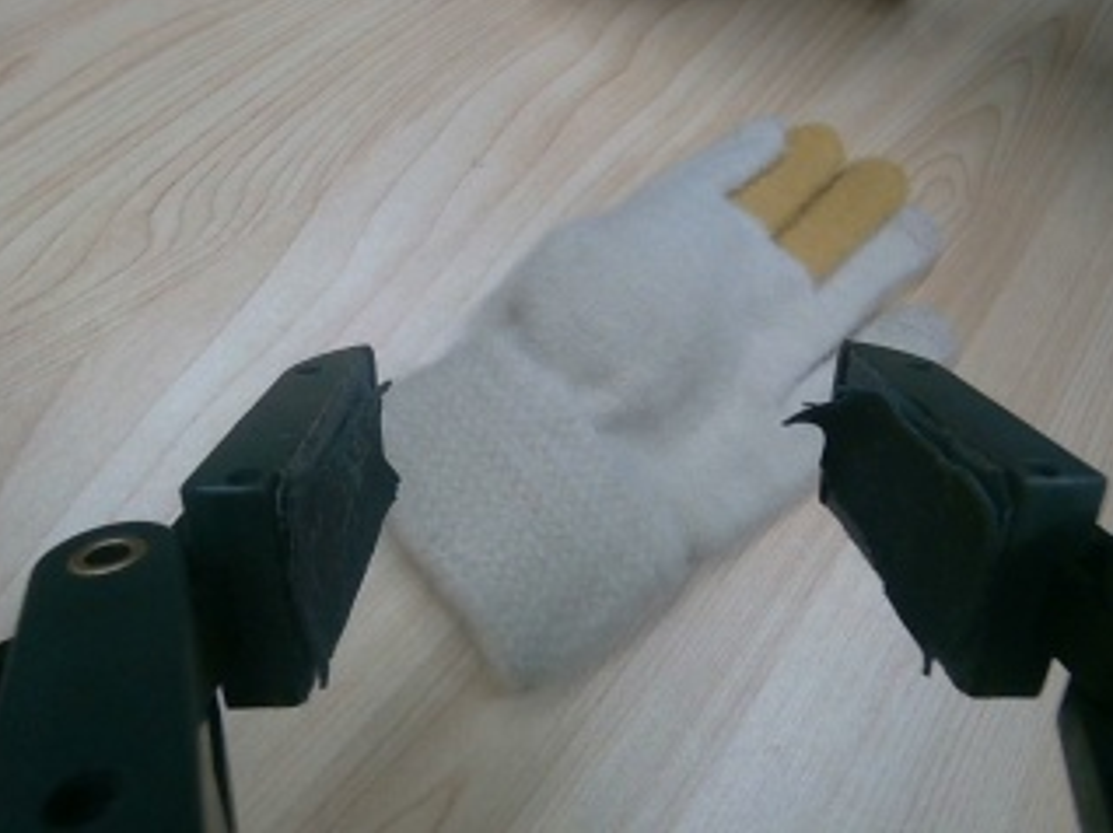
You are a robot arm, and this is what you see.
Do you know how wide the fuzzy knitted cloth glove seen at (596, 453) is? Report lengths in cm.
The physical width of the fuzzy knitted cloth glove seen at (596, 453) comes out to 9.1 cm.
